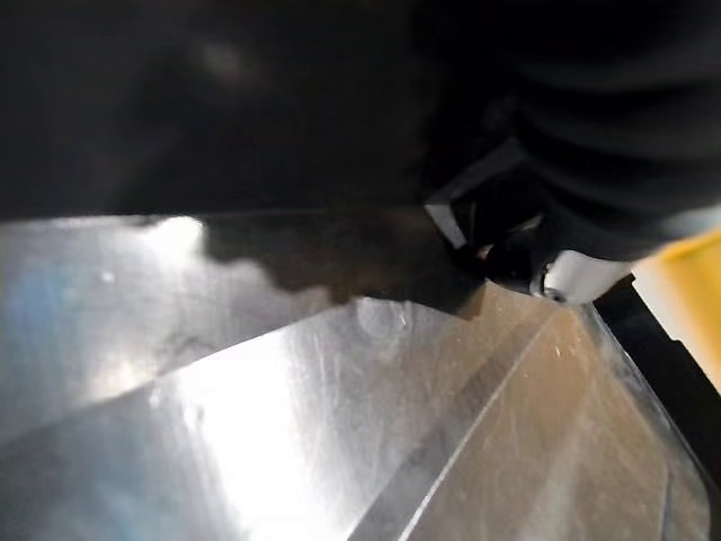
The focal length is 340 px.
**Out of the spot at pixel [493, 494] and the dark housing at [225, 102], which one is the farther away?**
the spot at pixel [493, 494]

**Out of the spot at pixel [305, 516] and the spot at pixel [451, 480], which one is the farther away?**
the spot at pixel [451, 480]

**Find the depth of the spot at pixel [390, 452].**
around 0.076 m

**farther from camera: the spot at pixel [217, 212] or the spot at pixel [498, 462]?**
the spot at pixel [498, 462]

